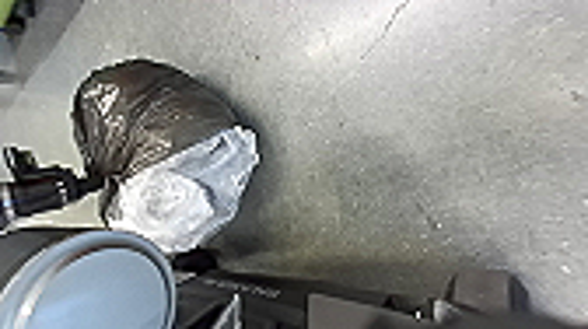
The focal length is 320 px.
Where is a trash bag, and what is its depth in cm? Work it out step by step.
Location: (166, 145)
Endpoints: (74, 115), (239, 191)
Apparent size = sqrt((239 - 74)^2 + (191 - 115)^2) = 182 px
Real size ≈ 28.6 cm
Distance = focal length * real size / apparent size = 320 * 28.6 / 182 = 50.3 cm
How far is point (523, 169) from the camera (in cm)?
37.2
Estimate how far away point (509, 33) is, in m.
0.364
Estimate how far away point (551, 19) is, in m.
0.342
